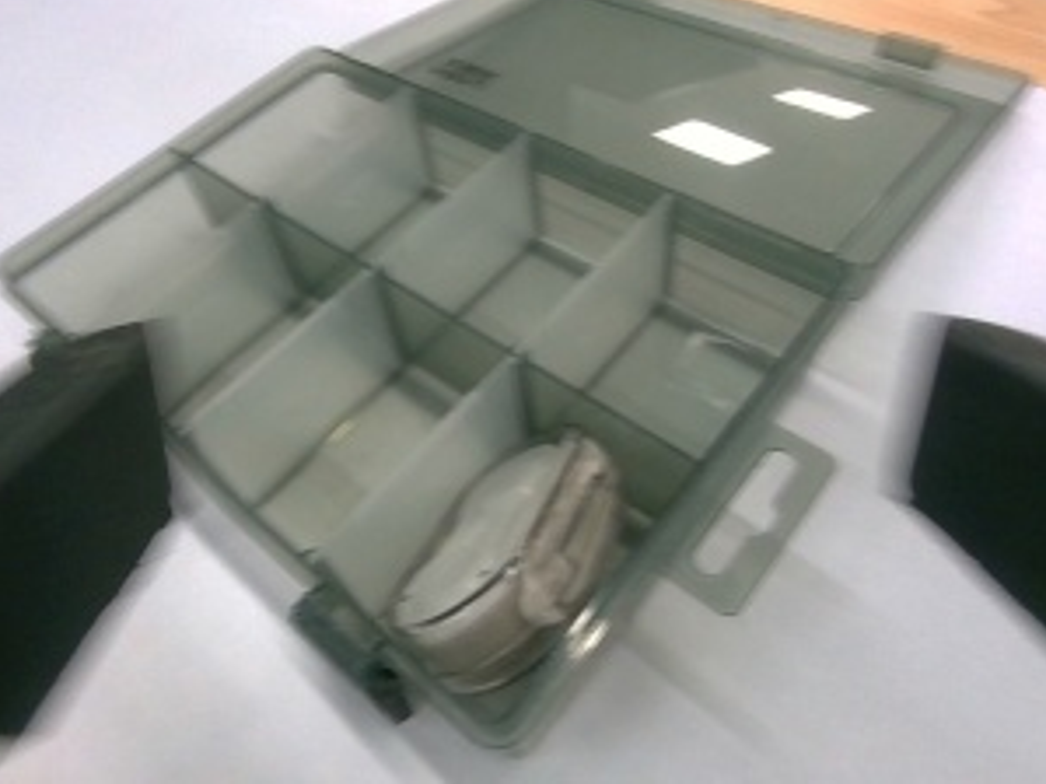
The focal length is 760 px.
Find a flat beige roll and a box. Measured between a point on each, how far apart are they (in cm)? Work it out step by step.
Flat beige roll: at (516, 565), depth ≈ 14.5 cm
Box: at (446, 274), depth ≈ 22.2 cm
Difference across the image ≈ 6.6 cm
Depth difference = 22.2 - 14.5 = 7.7 cm
Distance = sqrt(difference across the image^2 + depth difference^2) = sqrt(6.6^2 + 7.7^2) = 10.1 cm
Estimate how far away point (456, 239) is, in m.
0.22
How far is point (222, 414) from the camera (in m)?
0.18
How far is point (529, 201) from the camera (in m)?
0.24
